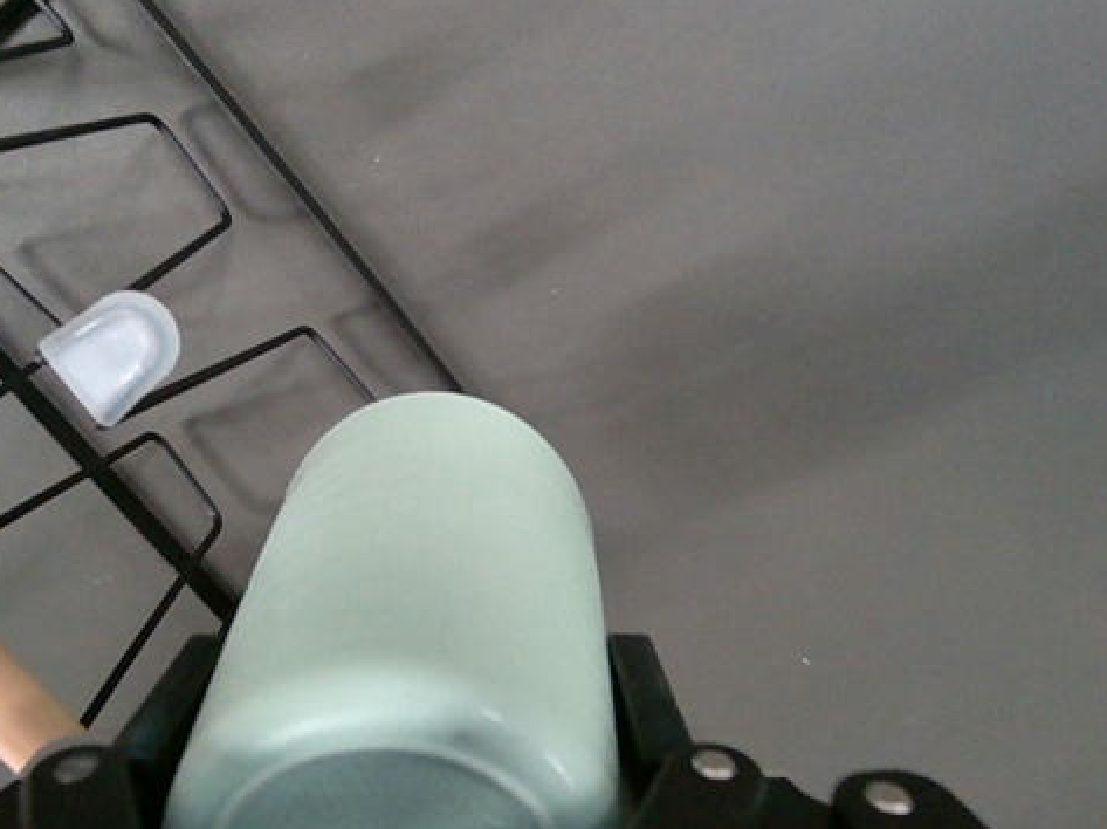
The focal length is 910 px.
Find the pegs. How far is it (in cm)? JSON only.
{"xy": [108, 357], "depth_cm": 17.3}
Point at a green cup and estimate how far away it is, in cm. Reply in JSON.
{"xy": [408, 668], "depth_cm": 10.5}
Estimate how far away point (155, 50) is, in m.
0.301
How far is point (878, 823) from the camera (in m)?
0.099
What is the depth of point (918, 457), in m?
0.333
